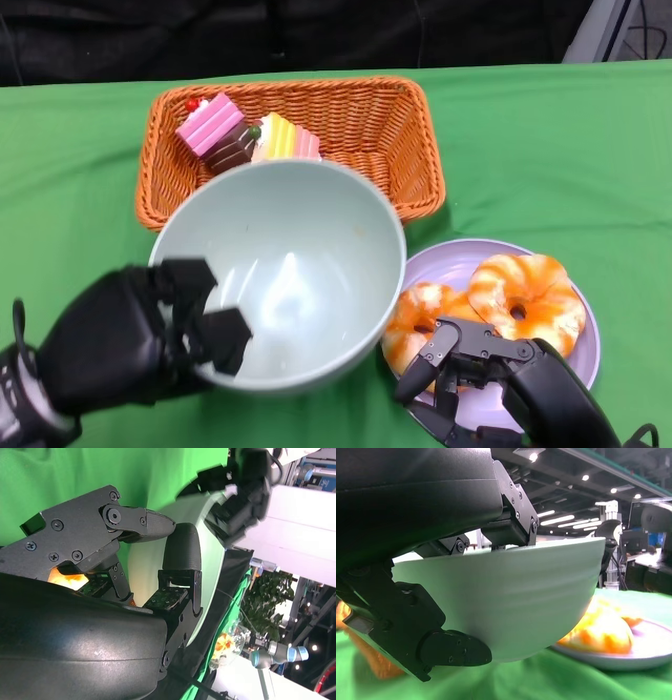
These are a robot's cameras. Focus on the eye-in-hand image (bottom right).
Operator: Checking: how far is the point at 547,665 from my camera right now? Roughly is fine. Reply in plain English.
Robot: About 26 centimetres.
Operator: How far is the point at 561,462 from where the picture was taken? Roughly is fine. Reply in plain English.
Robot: Approximately 437 centimetres.
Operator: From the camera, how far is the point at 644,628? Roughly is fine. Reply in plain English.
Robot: It's roughly 35 centimetres from the lens.
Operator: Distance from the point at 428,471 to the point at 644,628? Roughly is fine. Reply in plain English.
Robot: roughly 41 centimetres
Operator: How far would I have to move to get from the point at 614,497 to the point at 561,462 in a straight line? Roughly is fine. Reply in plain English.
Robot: About 237 centimetres, straight-line.
